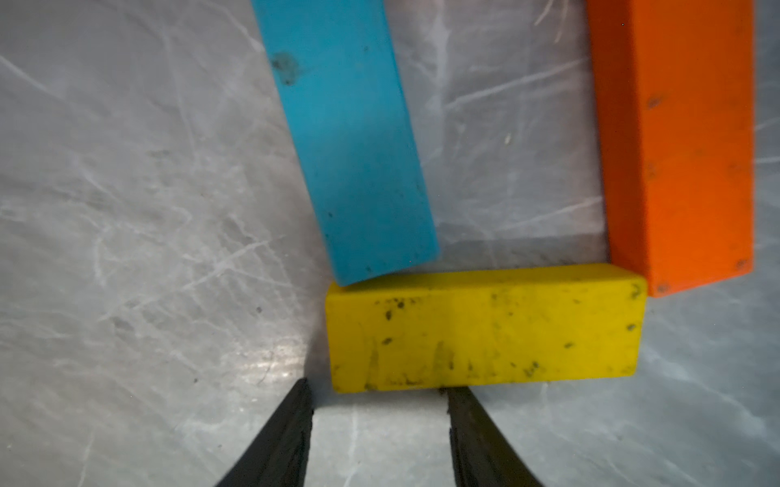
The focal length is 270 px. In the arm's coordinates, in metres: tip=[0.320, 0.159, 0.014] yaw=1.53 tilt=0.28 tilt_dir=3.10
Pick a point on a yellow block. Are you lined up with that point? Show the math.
Yellow block: at (486, 329)
Where the gripper would land: (383, 387)
Error right in the image ≈ 0.029 m
Error up in the image ≈ 0.029 m
Image right, in the arm's axes = (cos(yaw), sin(yaw)) = (cos(1.53), sin(1.53)) = (0.041, 0.999)
Image up, in the arm's axes = (-sin(yaw), cos(yaw)) = (-0.999, 0.041)
Move = error right × image right + error up × image up = 0.029 × (0.041, 0.999) + 0.029 × (-0.999, 0.041) = (-0.028, 0.030) m
New position = tip + move = (0.320, 0.159) + (-0.028, 0.030) = (0.292, 0.189) m
Length of the move = √((-0.028)² + 0.030²) = 0.041 m
Lined up (within 0.02 m)? 0.041 ≥ 0.02, so no
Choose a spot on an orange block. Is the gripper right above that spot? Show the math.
Orange block: at (675, 138)
Where the gripper would land: (383, 387)
Error right in the image ≈ 0.075 m
Error up in the image ≈ 0.078 m
Image right, in the arm's axes = (cos(yaw), sin(yaw)) = (cos(1.53), sin(1.53)) = (0.041, 0.999)
Image up, in the arm's axes = (-sin(yaw), cos(yaw)) = (-0.999, 0.041)
Move = error right × image right + error up × image up = 0.075 × (0.041, 0.999) + 0.078 × (-0.999, 0.041) = (-0.075, 0.078) m
New position = tip + move = (0.320, 0.159) + (-0.075, 0.078) = (0.245, 0.237) m
Length of the move = √((-0.075)² + 0.078²) = 0.108 m
Lined up (within 0.02 m)? 0.108 ≥ 0.02, so no
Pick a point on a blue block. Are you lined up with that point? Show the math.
Blue block: at (350, 138)
Where the gripper would land: (383, 387)
Error right in the image ≈ -0.009 m
Error up in the image ≈ 0.078 m
Image right, in the arm's axes = (cos(yaw), sin(yaw)) = (cos(1.53), sin(1.53)) = (0.041, 0.999)
Image up, in the arm's axes = (-sin(yaw), cos(yaw)) = (-0.999, 0.041)
Move = error right × image right + error up × image up = -0.009 × (0.041, 0.999) + 0.078 × (-0.999, 0.041) = (-0.078, -0.006) m
New position = tip + move = (0.320, 0.159) + (-0.078, -0.006) = (0.242, 0.153) m
Length of the move = √((-0.078)² + (-0.006)²) = 0.078 m
Lined up (within 0.02 m)? 0.078 ≥ 0.02, so no
